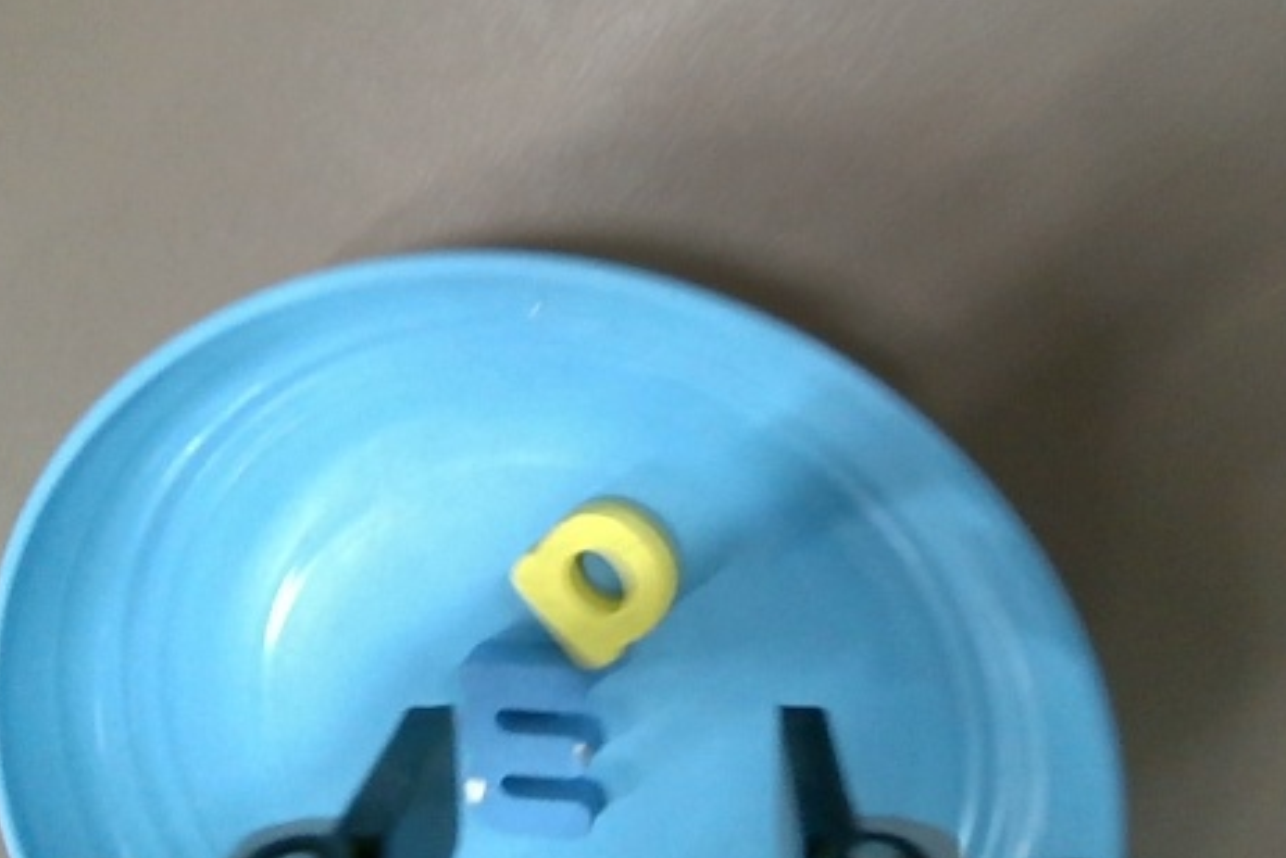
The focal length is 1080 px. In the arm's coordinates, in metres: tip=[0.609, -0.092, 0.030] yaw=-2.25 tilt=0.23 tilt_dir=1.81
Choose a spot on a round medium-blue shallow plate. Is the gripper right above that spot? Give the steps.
Round medium-blue shallow plate: at (201, 484)
Spot straight below the gripper: (646, 657)
Error right in the picture ≈ -0.079 m
Error up in the picture ≈ 0.033 m
Picture right, in the arm's axes = (cos(yaw), sin(yaw)) = (cos(-2.25), sin(-2.25)) = (-0.628, -0.778)
Picture up, in the arm's axes = (-sin(yaw), cos(yaw)) = (0.778, -0.628)
Move = error right × picture right + error up × picture up = -0.079 × (-0.628, -0.778) + 0.033 × (0.778, -0.628) = (0.075, 0.041) m
Target = tip + move = (0.609, -0.092) + (0.075, 0.041) = (0.684, -0.051) m
Length of the move = √(0.075² + 0.041²) = 0.085 m
Lined up (within 0.02 m)? 0.085 ≥ 0.02, so no
